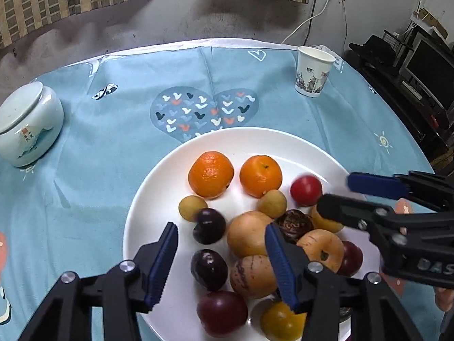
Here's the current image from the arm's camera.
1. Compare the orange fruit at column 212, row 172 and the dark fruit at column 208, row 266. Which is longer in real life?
the orange fruit
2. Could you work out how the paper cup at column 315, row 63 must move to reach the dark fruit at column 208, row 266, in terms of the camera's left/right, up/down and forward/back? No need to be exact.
17 cm to the left / 26 cm down / 14 cm back
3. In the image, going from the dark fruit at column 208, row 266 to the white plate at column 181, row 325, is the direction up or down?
down
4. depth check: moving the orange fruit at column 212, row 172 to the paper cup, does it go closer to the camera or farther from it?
farther
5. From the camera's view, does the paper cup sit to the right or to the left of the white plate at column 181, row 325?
right
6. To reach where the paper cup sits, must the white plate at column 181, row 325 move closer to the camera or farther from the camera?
farther
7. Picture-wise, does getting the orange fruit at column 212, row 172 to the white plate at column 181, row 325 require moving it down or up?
down
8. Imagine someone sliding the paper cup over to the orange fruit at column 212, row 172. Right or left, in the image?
left
